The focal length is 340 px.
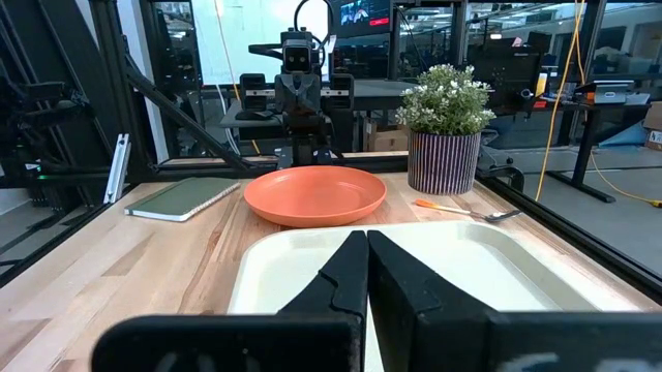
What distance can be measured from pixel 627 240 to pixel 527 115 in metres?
1.215

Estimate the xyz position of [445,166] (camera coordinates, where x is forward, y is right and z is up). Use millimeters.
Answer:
(663, 216, 39)

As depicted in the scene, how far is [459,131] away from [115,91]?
0.723 meters

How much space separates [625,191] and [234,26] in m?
4.407

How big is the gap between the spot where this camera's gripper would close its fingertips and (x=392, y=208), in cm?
52.5

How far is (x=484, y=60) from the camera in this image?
2794 millimetres

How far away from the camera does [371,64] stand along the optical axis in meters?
1.633

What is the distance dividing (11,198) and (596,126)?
5652 millimetres

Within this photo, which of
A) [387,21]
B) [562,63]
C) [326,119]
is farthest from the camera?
[562,63]

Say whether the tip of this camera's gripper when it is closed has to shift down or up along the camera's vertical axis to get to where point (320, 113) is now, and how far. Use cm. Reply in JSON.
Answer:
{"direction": "up", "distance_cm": 14.6}

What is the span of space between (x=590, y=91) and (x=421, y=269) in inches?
145.79

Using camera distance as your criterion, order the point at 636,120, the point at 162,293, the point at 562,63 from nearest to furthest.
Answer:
1. the point at 162,293
2. the point at 562,63
3. the point at 636,120

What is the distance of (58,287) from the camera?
40.8 cm

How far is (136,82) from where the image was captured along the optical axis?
716 millimetres

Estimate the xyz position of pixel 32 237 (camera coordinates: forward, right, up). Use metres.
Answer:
(2.640, -2.409, -0.404)

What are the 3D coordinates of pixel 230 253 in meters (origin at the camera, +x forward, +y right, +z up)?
(0.480, -0.151, -0.097)

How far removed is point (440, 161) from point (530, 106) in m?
2.520

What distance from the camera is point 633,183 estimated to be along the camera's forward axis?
3669 mm

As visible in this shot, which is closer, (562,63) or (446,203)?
(446,203)

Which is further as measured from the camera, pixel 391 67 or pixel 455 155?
pixel 391 67

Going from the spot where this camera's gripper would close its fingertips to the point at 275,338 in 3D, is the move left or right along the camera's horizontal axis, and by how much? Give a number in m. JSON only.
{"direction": "left", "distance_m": 0.017}

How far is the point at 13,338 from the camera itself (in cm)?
33.1

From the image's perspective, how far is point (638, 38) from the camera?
398.1 centimetres

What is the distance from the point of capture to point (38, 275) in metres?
0.432

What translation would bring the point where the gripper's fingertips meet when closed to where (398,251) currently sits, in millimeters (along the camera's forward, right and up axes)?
(-22, 6, 2)

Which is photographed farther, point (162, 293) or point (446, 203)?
point (446, 203)

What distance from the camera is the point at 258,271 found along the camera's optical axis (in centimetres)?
42.2
